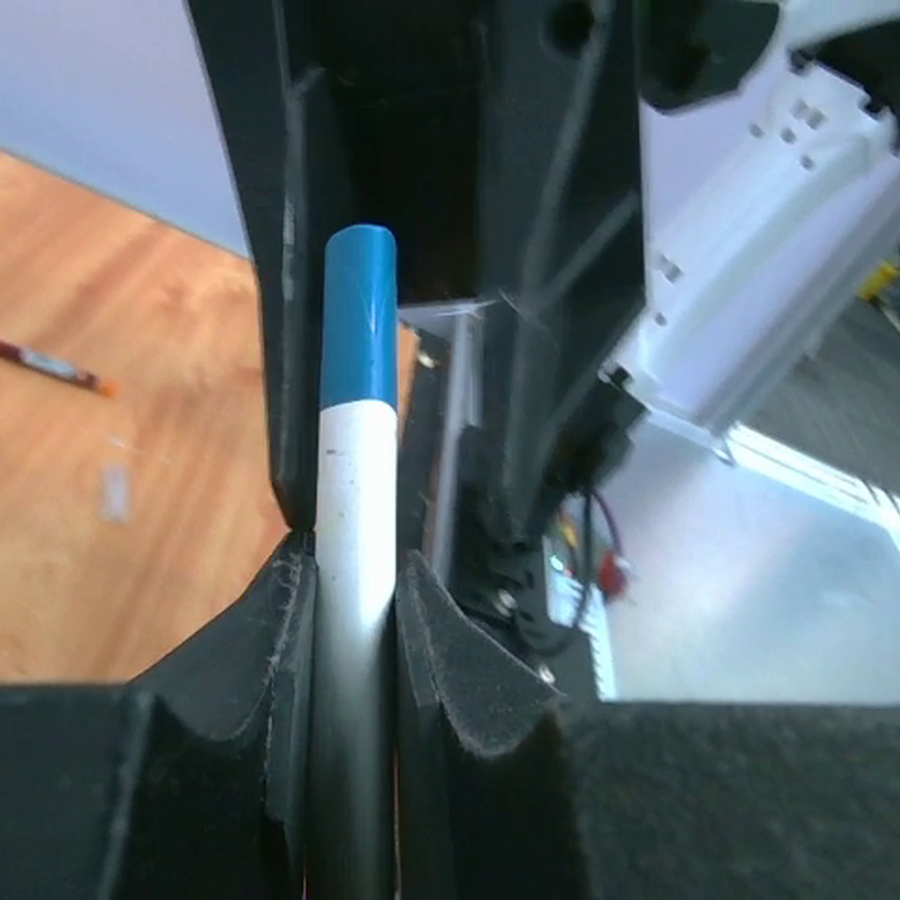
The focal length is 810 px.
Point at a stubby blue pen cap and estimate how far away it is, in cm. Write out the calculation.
Pixel: (360, 248)
Edges: (323, 316), (394, 316)
Span in the image = 394 − 323 = 71 px
Physical span ≈ 1.2 cm
Depth = focal length × physical span / span in the image = 810 × 1.2 / 71 = 13.7 cm
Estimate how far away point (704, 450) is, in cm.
81.4
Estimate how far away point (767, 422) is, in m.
3.134
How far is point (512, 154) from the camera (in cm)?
13.1
